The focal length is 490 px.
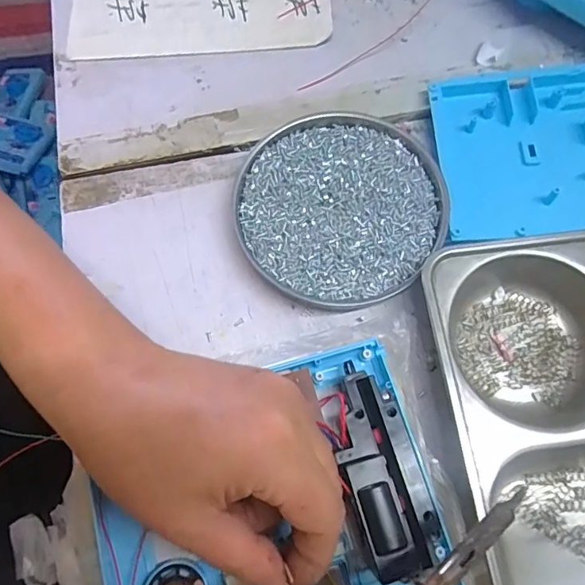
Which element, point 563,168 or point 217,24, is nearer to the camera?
point 563,168

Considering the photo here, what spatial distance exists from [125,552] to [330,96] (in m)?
0.32

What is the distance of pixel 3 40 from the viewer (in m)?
1.15

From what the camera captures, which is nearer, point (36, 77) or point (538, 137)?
point (538, 137)

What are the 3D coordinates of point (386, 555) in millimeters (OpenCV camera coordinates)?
(40, 112, 207)

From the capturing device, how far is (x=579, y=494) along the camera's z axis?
273 mm

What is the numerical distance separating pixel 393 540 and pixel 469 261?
0.16 metres

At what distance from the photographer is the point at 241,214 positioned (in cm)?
32.2

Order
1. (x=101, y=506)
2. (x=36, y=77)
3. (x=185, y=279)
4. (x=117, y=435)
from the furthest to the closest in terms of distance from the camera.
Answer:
(x=36, y=77) > (x=185, y=279) > (x=101, y=506) > (x=117, y=435)

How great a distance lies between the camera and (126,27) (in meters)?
0.39

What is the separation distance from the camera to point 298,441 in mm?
176

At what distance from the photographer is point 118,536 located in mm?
242

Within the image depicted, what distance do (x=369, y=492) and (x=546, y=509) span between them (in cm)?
12.5

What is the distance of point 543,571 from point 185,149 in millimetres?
344

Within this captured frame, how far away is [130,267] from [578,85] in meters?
0.34

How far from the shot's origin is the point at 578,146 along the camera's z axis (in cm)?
33.3

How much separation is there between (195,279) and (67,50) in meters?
0.22

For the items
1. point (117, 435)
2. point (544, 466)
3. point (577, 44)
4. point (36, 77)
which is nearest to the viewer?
point (117, 435)

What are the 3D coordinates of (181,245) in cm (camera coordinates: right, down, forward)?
(-7.6, -3.2, 33.3)

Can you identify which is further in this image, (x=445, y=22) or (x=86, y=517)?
(x=445, y=22)

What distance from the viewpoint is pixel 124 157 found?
35.2 cm

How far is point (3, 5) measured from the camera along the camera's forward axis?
3.518 ft

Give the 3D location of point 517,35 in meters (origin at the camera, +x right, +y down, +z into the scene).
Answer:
(0.174, -0.199, 0.377)
